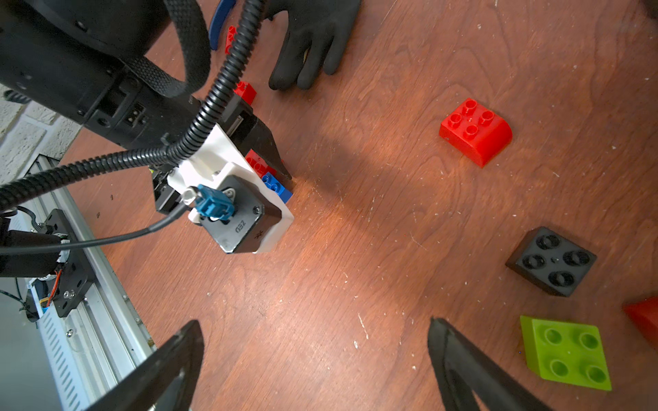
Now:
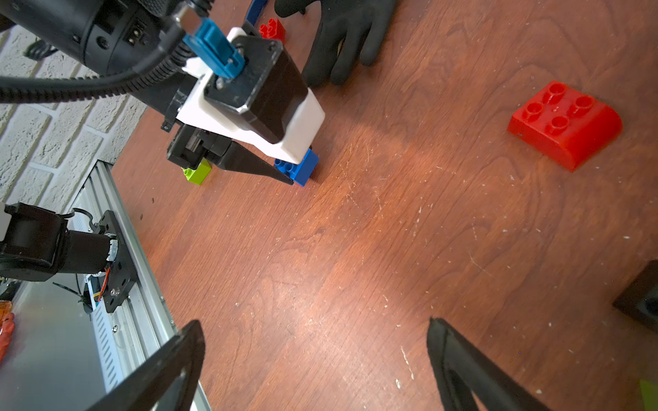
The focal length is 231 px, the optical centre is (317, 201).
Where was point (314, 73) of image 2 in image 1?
[282, 77]
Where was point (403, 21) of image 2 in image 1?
[360, 38]
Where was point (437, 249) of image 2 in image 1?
[386, 232]
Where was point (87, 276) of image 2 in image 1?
[31, 281]
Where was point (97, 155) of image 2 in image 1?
[39, 149]
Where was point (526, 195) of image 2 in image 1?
[451, 186]
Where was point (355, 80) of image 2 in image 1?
[319, 86]
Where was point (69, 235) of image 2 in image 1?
[11, 236]
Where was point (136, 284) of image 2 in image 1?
[94, 284]
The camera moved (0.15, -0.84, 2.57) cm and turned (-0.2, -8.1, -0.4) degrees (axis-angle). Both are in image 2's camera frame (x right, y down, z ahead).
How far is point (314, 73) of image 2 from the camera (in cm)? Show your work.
Same point in image 1: (282, 77)
Lens distortion: small, but non-square pixels can throw off triangulation
Estimated depth ≈ 26.2 cm
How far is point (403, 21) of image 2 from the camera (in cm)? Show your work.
Same point in image 1: (360, 38)
Lens distortion: small, but non-square pixels can throw off triangulation
Estimated depth ≈ 24.2 cm
